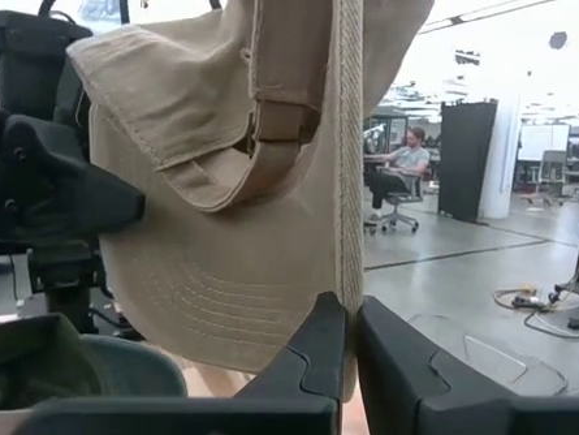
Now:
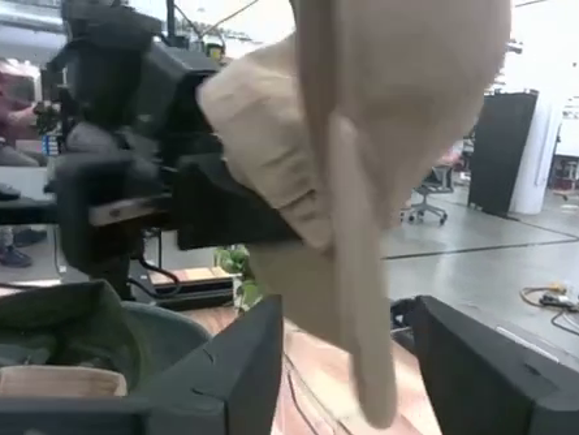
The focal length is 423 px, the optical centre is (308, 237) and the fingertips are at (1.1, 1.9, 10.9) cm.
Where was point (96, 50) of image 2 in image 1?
[25, 58]
